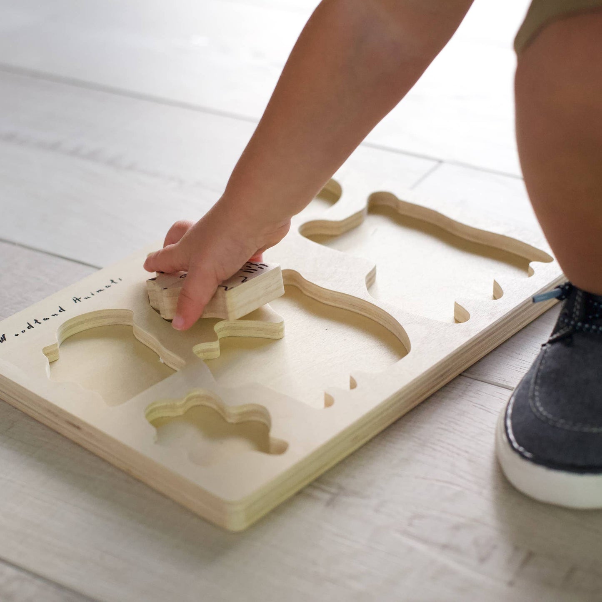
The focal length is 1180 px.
Any idea how far the spot at pixel (363,332) is from the animal-shaped cutout at (424,256)? (in mm) Write numbers in words.
seventy-nine millimetres

Any idea how far the spot at pixel (44,241) is from the wooden puzzle piece at (227,293)? (in mm) Write numbers in words.
one hundred fifty-eight millimetres

Any idea how far the spot at pixel (539,199) is from the spot at pixel (145,178)? (in mm) Write numbers in words.
two hundred ninety-nine millimetres

how about the animal-shaped cutout at (424,256), is it farther than 400 millimetres from the camera
(yes/no)
yes

What's the camera's distance to the wooden puzzle piece? (in mm) Write numbers in words.
four hundred ninety-eight millimetres

Where along the depth axis is the spot at pixel (539,199), counting from the camera? (in mm) Write numbers in words.
four hundred fifty-eight millimetres

